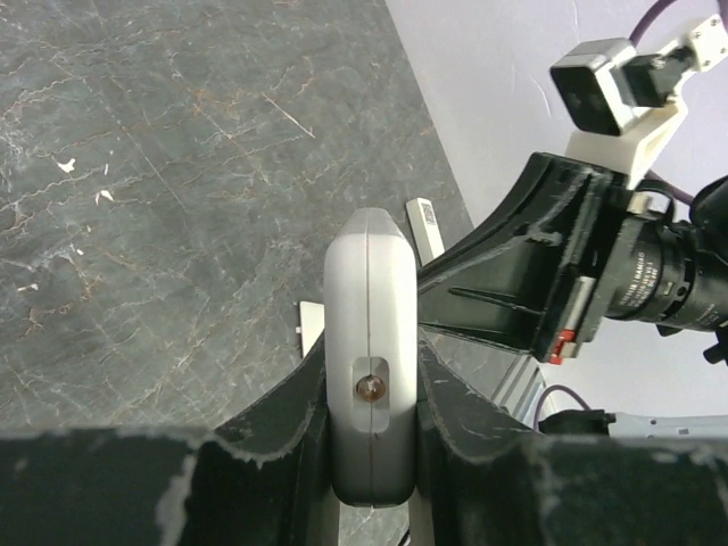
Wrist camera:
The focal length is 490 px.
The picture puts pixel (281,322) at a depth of thirty-eight centimetres.
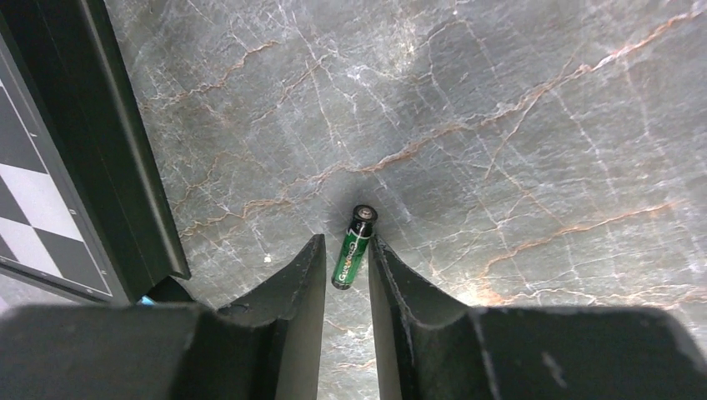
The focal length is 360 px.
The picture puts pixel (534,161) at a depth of eleven centimetres.
